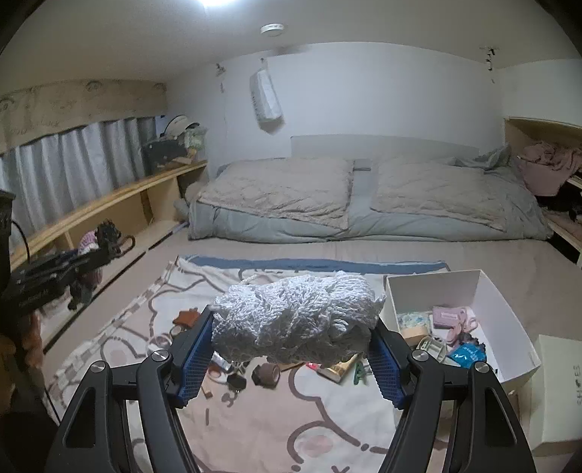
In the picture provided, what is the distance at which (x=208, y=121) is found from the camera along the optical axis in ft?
4.197

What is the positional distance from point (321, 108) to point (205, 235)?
903mm

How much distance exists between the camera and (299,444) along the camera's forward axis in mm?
256

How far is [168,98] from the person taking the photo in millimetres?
1237

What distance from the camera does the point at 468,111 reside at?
929 mm

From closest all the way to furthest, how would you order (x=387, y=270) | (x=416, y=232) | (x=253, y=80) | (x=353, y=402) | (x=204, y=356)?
(x=204, y=356)
(x=353, y=402)
(x=387, y=270)
(x=416, y=232)
(x=253, y=80)

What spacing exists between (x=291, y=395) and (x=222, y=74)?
1.549 m

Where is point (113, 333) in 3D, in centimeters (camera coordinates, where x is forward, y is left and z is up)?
(45.4, 48.4, -25.6)

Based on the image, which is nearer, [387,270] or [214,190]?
[387,270]

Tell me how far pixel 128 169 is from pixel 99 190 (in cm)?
25.7

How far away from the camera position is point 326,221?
0.944 metres

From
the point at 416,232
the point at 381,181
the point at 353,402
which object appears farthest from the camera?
the point at 381,181

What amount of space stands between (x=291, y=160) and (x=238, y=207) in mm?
413

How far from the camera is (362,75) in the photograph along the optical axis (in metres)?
1.009

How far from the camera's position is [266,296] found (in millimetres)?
95

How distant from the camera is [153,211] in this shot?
1219mm

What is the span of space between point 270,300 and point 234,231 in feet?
3.040

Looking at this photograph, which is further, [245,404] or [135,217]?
[135,217]

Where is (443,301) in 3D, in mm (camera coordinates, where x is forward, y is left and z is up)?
(473, -379, -155)

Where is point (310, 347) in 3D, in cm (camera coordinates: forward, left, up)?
(8.6, -0.8, -4.4)

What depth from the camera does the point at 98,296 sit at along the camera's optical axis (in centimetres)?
62.6

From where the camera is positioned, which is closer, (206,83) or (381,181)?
(381,181)

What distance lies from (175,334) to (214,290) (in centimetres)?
21.0
